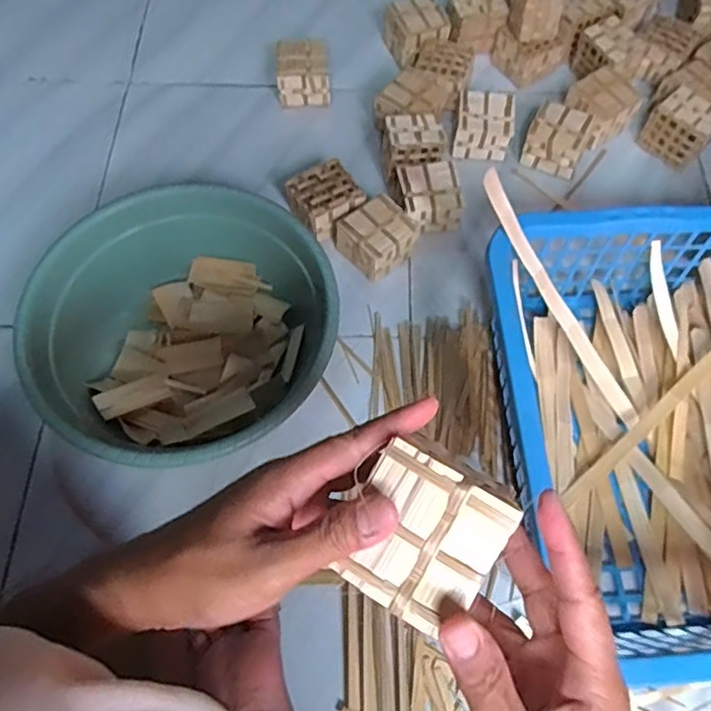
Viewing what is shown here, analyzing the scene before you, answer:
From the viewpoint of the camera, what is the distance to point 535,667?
0.976 feet

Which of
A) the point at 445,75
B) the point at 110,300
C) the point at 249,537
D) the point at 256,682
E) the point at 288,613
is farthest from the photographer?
the point at 445,75

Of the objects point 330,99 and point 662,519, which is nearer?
point 662,519

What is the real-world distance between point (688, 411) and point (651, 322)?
0.341ft

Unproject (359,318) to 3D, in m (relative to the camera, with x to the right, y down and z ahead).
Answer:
(0.005, -0.043, 0.691)

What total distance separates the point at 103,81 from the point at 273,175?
0.29 m

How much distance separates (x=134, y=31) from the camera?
857 mm

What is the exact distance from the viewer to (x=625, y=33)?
0.78 metres

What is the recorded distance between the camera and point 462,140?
75.3 centimetres

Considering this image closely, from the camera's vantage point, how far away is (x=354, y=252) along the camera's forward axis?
69.0 centimetres

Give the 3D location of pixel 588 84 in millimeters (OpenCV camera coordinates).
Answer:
(305, -355, 776)

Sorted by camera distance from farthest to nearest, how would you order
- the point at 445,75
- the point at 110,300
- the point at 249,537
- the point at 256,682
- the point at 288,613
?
1. the point at 445,75
2. the point at 110,300
3. the point at 288,613
4. the point at 256,682
5. the point at 249,537

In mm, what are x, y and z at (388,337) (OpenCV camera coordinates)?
(37, -21, 685)

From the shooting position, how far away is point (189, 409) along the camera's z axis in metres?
0.61

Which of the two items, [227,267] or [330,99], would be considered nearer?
[227,267]

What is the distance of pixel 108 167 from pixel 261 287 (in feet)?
0.96

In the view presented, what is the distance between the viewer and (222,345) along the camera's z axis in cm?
64.9

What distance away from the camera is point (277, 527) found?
11.12 inches

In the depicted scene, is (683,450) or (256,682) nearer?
(256,682)

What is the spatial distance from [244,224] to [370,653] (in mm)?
456

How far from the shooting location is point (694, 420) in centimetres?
60.9

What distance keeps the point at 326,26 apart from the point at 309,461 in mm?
793

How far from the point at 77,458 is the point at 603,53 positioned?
813 millimetres
